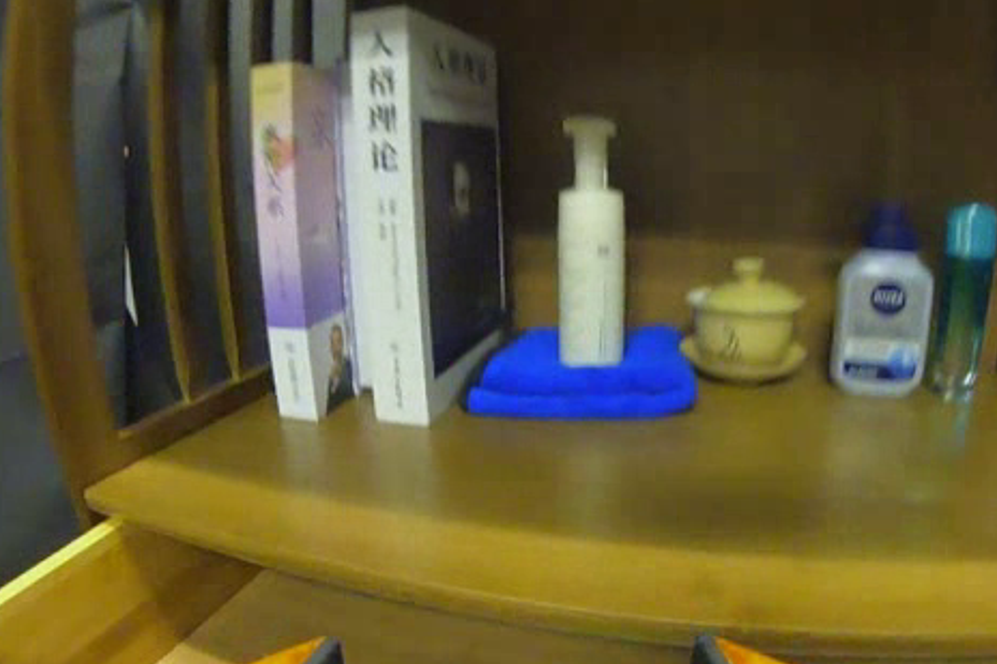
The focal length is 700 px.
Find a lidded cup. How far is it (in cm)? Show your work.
Location: (744, 323)
Endpoints: (692, 320), (802, 320)
Span in the image = 802 - 692 = 110 px
Real span ~ 7.3 cm
Depth = focal length * real span / span in the image = 700 * 7.3 / 110 = 46.5 cm
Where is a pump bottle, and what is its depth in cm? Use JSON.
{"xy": [589, 239], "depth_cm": 44.7}
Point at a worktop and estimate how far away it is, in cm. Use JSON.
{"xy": [647, 518], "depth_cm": 29.6}
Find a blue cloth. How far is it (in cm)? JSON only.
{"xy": [576, 379], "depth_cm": 41.8}
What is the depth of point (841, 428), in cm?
38.0
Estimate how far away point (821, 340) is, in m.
0.519
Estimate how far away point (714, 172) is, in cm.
51.1
